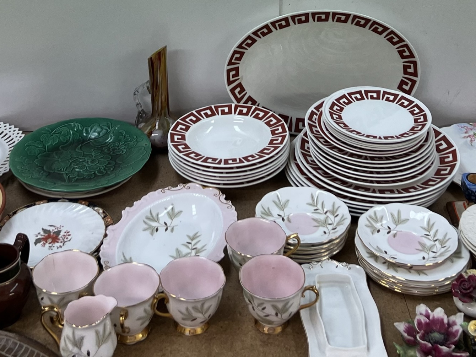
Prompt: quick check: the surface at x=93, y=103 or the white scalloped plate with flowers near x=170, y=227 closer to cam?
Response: The white scalloped plate with flowers near x=170, y=227

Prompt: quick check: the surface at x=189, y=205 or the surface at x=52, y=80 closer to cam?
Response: The surface at x=189, y=205

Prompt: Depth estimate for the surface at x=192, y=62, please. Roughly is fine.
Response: Approx. 1.3 metres

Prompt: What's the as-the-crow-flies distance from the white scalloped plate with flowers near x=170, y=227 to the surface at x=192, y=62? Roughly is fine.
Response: Approx. 0.4 metres

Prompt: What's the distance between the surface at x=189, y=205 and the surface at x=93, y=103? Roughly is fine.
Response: Approx. 0.3 metres

